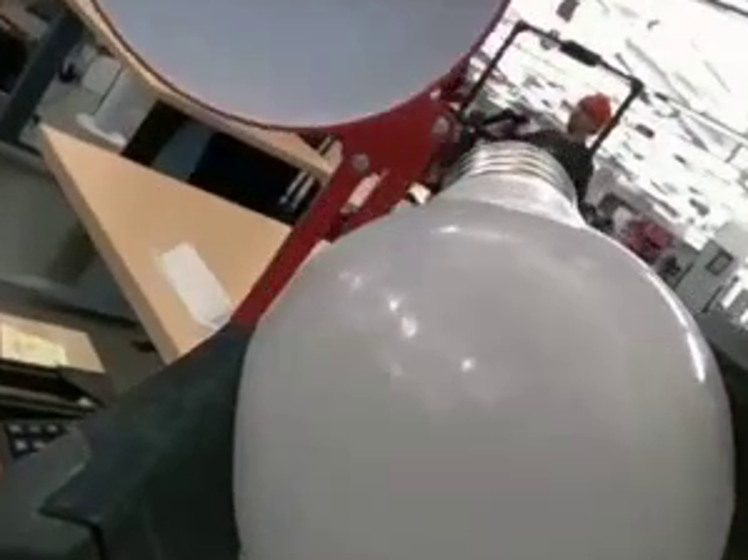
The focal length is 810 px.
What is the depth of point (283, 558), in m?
0.084
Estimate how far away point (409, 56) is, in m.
0.226
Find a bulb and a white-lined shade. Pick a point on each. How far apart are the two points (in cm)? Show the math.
Bulb: at (486, 461), depth: about 8.0 cm
White-lined shade: at (298, 56), depth: about 23.5 cm
Gap in the image plane: about 8.0 cm
Depth gap = 23.5 - 8.0 = 15.5 cm
Straight-line distance = sqrt(gap in the image plane^2 + depth gap^2) = sqrt(8.0^2 + 15.5^2) = 17.4 cm
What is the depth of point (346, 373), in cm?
8.3
